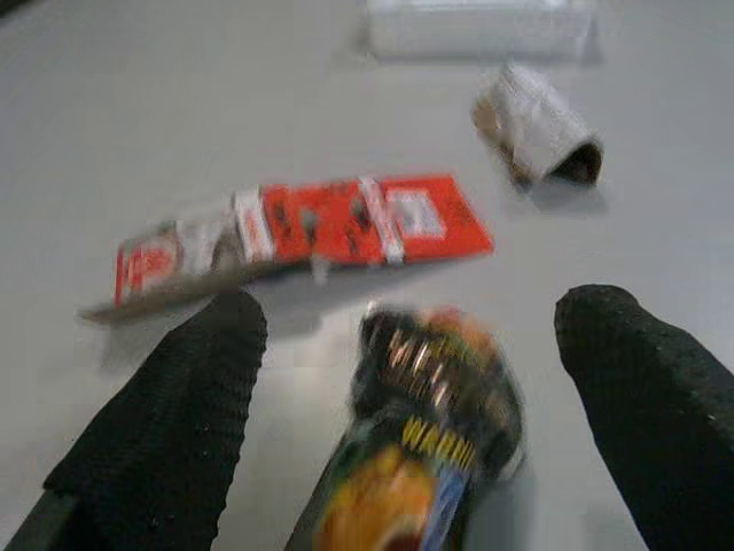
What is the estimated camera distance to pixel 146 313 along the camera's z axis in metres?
0.183

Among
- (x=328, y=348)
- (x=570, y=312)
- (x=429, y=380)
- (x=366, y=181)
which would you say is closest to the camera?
(x=570, y=312)

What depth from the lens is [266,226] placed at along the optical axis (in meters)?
0.195

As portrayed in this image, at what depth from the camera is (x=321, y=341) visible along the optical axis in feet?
0.555

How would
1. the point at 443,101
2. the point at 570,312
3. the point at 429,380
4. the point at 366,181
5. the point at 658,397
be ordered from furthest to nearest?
the point at 443,101
the point at 366,181
the point at 429,380
the point at 570,312
the point at 658,397

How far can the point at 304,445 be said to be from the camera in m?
0.140

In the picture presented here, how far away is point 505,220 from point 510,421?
4.24 inches

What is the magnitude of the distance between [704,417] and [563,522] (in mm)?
78

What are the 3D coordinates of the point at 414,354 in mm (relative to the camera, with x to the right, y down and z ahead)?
(12, 19, 121)

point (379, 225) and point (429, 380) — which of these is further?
point (379, 225)

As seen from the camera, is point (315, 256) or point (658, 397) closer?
point (658, 397)

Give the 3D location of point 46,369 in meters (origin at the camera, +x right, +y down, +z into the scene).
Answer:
(-0.122, 0.033, 0.174)

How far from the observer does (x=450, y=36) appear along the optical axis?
0.297 meters

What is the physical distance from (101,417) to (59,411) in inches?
4.85

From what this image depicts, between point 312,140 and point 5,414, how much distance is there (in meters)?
0.187

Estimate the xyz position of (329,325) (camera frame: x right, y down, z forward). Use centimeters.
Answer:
(-1.5, 1.7, 17.4)

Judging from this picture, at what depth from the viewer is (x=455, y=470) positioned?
10.1 cm

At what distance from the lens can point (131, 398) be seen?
0.212ft

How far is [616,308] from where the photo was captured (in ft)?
0.271

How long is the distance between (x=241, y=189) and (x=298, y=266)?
0.068 m

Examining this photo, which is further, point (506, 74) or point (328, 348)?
point (506, 74)

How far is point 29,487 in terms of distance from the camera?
144 mm

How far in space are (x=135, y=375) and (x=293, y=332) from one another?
0.102 meters
